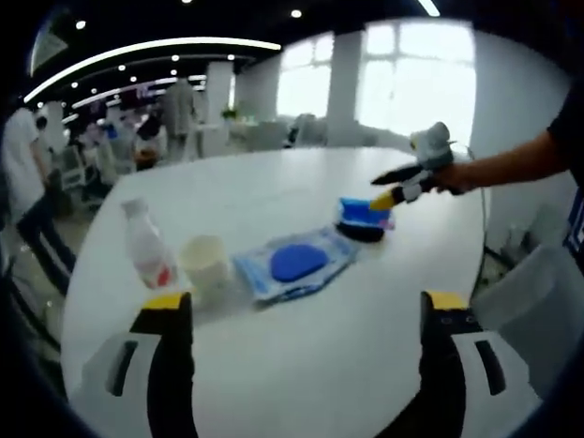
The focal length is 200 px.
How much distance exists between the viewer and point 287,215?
50.1 cm

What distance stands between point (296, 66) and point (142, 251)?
4.59 metres

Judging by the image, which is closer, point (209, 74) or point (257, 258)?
point (257, 258)

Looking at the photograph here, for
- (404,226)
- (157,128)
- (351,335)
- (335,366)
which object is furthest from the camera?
(157,128)

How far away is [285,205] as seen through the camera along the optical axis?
54.5 cm

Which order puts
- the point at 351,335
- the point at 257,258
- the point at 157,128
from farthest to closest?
the point at 157,128 → the point at 257,258 → the point at 351,335

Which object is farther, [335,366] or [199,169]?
[199,169]

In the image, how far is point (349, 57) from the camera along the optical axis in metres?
2.33

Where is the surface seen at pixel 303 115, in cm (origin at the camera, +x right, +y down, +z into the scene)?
(15.3, -153.4, 269.3)

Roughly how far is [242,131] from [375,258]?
4151mm

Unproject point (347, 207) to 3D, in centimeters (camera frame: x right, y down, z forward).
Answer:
(12.4, -2.5, 43.7)

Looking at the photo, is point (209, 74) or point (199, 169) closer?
point (199, 169)

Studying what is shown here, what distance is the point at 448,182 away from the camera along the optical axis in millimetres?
259

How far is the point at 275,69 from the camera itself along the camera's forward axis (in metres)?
3.92

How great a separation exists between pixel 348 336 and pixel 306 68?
4316mm

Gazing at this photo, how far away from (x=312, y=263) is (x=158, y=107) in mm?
2869

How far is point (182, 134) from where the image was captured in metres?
2.17

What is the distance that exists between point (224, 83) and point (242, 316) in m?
6.07

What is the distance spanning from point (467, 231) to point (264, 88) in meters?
5.44

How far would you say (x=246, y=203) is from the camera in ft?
1.79

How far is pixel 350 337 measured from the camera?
0.737ft

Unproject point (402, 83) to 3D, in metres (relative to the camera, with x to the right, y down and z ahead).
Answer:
(1.431, -1.771, 1.871)

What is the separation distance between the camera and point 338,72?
260.5cm
